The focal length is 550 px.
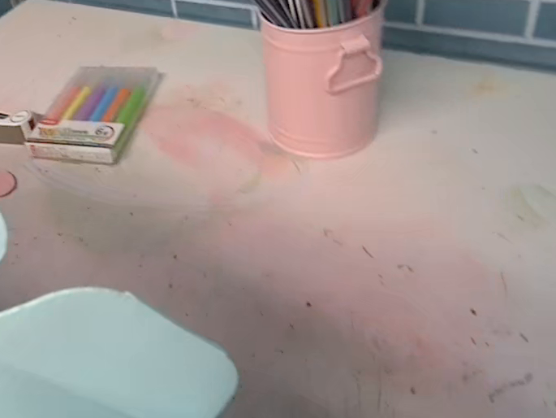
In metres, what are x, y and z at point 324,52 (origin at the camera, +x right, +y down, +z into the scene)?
(0.031, -0.110, 0.433)

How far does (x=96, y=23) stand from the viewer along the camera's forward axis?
28.29 inches

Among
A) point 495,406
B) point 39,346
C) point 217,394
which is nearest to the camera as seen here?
point 39,346

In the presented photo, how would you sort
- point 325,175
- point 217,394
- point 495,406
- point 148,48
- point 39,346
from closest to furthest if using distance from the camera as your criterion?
point 39,346 < point 217,394 < point 495,406 < point 325,175 < point 148,48

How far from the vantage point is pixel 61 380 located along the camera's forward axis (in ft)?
0.473

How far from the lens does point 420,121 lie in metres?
0.532

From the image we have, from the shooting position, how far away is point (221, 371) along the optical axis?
0.525 feet

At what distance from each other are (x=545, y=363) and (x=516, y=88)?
0.258m

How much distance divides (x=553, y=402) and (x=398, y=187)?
0.167 m

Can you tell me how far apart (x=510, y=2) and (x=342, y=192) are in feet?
0.810

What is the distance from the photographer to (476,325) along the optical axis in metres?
0.395

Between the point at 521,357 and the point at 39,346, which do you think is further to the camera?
the point at 521,357

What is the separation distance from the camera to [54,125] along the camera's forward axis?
52.3 cm

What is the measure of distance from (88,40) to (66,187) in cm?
28.2

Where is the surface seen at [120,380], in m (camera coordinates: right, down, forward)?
(-0.043, 0.044, 0.150)

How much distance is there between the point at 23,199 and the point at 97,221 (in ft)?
0.281

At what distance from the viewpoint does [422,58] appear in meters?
0.596

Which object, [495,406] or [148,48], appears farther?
[148,48]

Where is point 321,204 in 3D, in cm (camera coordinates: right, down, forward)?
(2.9, -0.5, 46.7)

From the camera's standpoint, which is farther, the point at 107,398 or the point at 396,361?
the point at 396,361

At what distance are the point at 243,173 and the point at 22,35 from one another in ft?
1.464

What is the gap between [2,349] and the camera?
0.135m

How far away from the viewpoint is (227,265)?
427 mm
